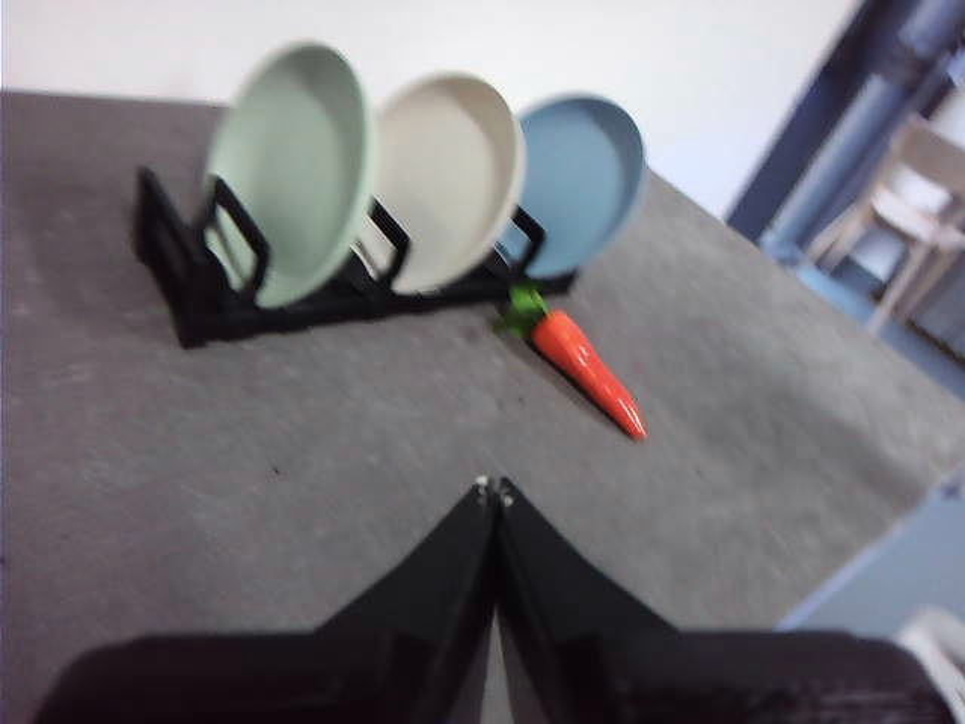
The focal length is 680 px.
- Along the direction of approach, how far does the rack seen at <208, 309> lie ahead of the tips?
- 36.2 centimeters
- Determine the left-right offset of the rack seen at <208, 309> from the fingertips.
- left by 20.5 centimeters
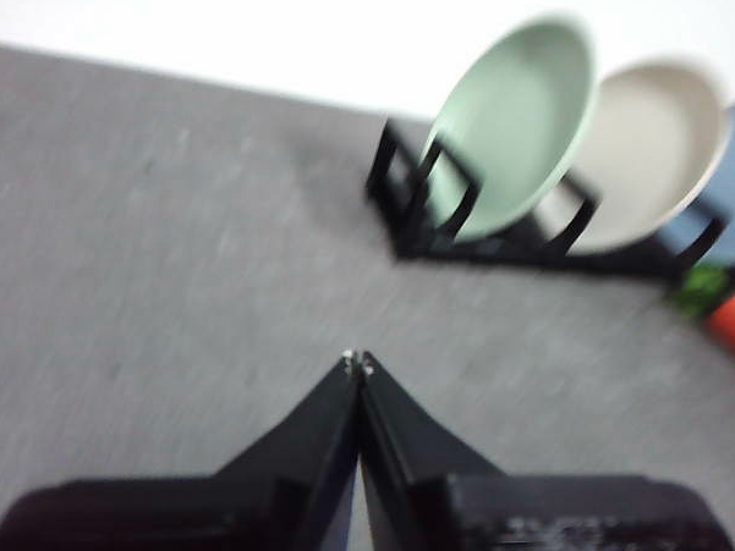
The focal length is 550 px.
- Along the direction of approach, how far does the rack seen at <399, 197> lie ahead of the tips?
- 36.1 centimeters
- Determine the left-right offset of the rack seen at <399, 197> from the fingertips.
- right by 3.7 centimeters
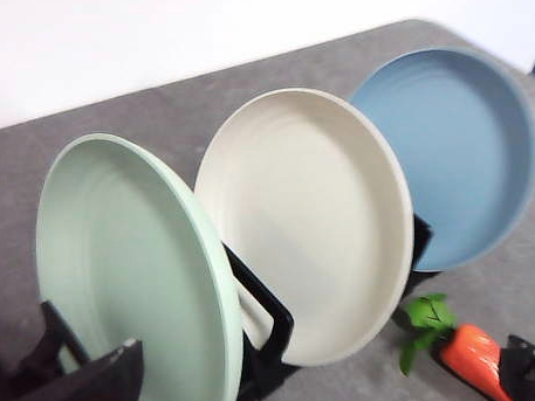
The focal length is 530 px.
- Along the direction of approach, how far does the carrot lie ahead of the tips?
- 26.2 centimeters
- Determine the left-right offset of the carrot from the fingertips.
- right by 11.9 centimeters
